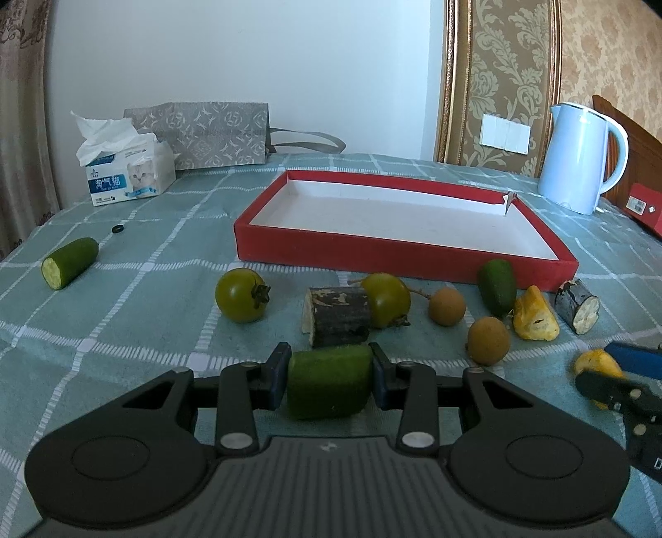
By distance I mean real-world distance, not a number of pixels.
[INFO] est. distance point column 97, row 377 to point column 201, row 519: 16 cm.
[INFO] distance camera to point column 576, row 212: 49 cm.
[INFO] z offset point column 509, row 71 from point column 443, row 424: 47 cm.
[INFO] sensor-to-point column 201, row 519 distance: 4 cm.
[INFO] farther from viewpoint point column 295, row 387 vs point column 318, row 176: Point column 318, row 176.
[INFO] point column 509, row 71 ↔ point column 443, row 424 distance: 90 cm.
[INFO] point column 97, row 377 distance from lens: 14 cm.
